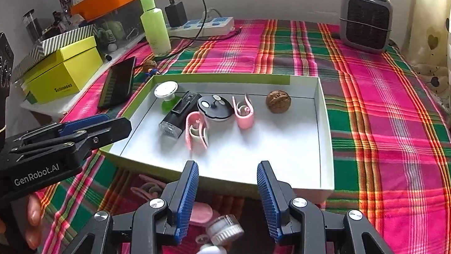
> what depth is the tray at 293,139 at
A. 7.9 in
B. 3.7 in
A.
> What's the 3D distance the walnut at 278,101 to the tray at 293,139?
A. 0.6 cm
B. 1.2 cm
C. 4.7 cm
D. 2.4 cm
C.
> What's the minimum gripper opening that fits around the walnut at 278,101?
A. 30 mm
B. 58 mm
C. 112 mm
A.
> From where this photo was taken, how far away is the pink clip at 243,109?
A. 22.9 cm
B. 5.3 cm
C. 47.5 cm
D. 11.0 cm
A.
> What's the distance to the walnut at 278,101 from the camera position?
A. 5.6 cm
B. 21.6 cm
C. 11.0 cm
B.
